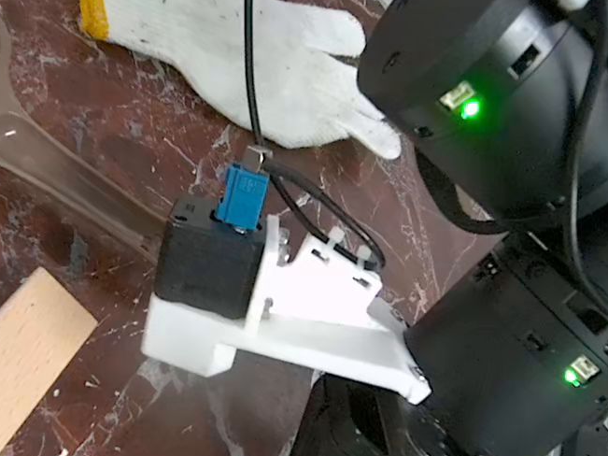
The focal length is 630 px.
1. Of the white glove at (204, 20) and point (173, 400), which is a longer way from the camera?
the white glove at (204, 20)
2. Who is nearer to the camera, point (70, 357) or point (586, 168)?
point (586, 168)
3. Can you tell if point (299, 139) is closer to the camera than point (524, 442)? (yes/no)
no
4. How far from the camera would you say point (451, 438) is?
19.7 cm
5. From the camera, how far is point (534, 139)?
16.2 cm
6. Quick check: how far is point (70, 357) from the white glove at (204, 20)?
19.1 cm
